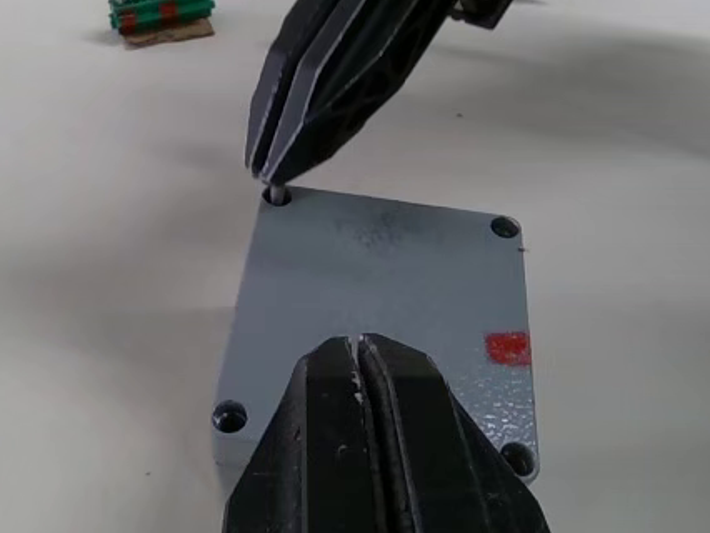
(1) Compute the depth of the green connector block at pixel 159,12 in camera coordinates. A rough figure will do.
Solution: The green connector block at pixel 159,12 sits about 0.30 meters away.
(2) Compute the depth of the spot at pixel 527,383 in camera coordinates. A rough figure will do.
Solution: The spot at pixel 527,383 sits about 0.15 meters away.
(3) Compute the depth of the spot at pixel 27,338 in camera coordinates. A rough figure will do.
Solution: The spot at pixel 27,338 sits about 0.20 meters away.
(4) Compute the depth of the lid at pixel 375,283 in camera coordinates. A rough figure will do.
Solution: The lid at pixel 375,283 sits about 0.16 meters away.
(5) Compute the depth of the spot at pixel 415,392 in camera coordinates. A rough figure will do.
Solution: The spot at pixel 415,392 sits about 0.07 meters away.
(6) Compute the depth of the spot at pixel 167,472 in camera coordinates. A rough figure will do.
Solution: The spot at pixel 167,472 sits about 0.18 meters away.
